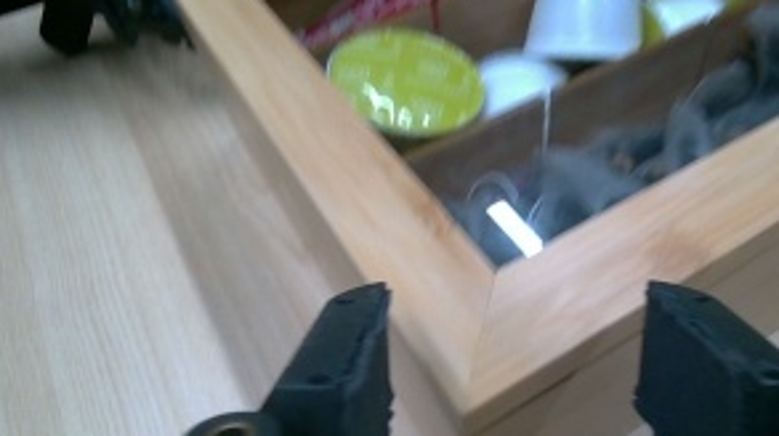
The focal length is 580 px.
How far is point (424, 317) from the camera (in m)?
0.097
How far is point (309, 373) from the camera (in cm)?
7.2
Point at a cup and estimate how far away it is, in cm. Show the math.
Position in the image: (586, 14)
Opposite edges: (533, 14), (639, 14)
Size in the image = 639 - 533 = 106 px
Physical size ≈ 4.0 cm
Depth = focal length * physical size / size in the image = 580 * 4.0 / 106 = 21.9 cm
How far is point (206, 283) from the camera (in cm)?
23.7
